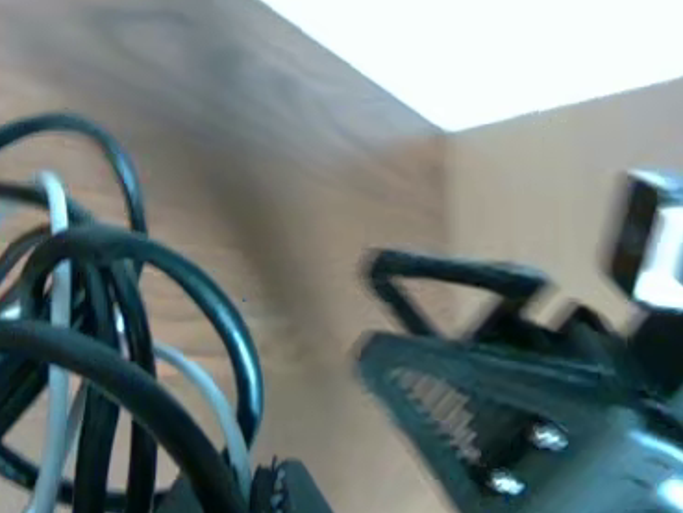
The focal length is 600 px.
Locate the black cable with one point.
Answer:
(84, 245)

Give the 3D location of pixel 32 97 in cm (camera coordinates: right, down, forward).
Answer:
(-18.3, -9.5, 33.7)

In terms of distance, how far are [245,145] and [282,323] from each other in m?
0.16

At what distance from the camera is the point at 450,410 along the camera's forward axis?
0.660 feet

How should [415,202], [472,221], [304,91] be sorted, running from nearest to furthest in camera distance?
[304,91] → [415,202] → [472,221]

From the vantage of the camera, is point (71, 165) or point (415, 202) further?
point (415, 202)

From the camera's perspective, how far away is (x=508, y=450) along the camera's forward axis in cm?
19.9

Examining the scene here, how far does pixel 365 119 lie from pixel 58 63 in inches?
17.90

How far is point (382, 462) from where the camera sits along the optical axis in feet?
2.31

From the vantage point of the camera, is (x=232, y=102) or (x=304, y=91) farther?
(x=304, y=91)

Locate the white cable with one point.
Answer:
(204, 391)

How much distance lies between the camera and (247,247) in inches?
20.22

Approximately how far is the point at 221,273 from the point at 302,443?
18.9cm

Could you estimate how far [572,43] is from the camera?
0.77m

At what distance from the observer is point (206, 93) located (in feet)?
1.59

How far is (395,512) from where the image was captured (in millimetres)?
721

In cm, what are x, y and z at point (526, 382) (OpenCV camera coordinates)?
(5.5, 3.9, 19.2)

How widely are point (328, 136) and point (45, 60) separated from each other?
0.36 metres

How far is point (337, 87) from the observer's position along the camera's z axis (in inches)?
27.57
